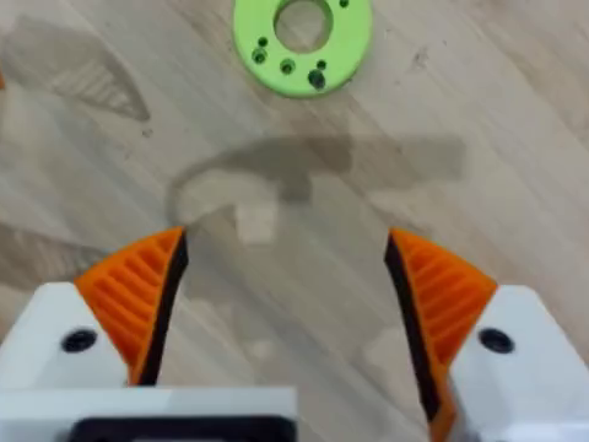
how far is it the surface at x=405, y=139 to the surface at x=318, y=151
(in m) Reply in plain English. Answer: Looks like 0.061 metres.
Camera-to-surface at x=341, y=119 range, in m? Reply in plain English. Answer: 0.312 metres from the camera.
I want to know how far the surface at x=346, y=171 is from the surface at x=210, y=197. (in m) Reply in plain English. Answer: My estimate is 0.098 metres.
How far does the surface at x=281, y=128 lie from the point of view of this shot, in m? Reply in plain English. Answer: About 0.311 metres.
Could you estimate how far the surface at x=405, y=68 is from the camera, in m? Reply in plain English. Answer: It's roughly 0.308 metres from the lens.
